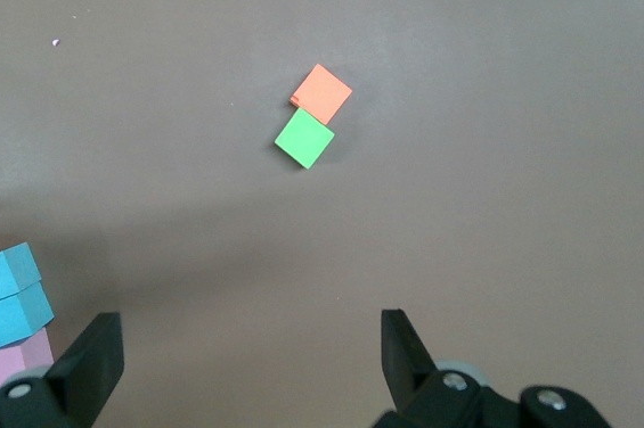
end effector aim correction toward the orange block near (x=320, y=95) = Right by 6.6 cm, up by 9.2 cm
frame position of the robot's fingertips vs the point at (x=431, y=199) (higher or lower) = Lower
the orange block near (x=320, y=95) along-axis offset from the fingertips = 43.2 cm
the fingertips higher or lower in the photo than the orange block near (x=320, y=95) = Lower
